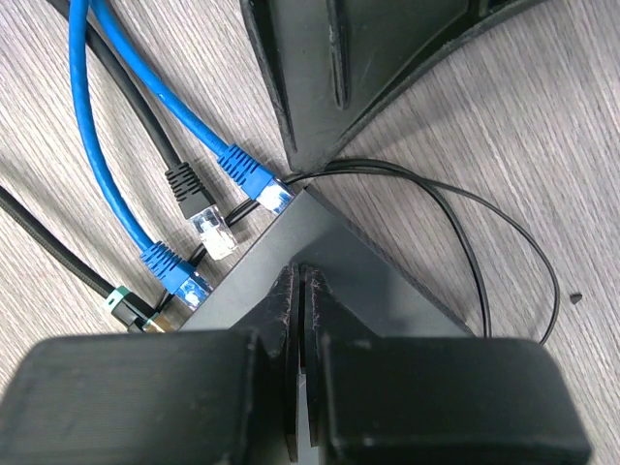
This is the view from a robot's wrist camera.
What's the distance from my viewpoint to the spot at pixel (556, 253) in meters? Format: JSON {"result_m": 0.166}
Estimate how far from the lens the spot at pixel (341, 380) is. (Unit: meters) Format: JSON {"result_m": 0.032}
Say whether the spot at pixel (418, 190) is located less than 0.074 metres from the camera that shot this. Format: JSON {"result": false}
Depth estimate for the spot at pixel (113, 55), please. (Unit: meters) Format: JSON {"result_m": 0.158}
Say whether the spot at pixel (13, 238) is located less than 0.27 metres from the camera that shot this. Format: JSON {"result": true}
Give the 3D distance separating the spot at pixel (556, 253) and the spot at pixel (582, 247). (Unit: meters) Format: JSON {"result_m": 0.011}
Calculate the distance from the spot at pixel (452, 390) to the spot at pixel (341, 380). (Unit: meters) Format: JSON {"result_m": 0.009}
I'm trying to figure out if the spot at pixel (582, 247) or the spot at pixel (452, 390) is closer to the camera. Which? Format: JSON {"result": "spot at pixel (452, 390)"}
